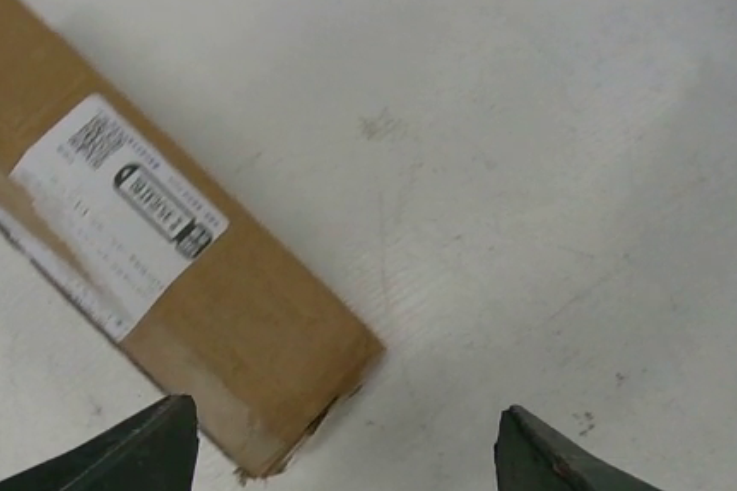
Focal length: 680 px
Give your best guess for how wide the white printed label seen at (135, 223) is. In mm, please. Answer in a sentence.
The white printed label seen at (135, 223) has a width of 76 mm.
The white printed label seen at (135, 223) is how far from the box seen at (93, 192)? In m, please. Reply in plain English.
Straight-line distance, the box seen at (93, 192) to the white printed label seen at (135, 223): 0.021 m.
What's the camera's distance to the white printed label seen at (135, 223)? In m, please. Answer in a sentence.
Along the camera's viewing axis, the white printed label seen at (135, 223) is 0.251 m out.
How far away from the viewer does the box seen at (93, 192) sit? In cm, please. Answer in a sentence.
The estimated depth of the box seen at (93, 192) from the camera is 25.2 cm.
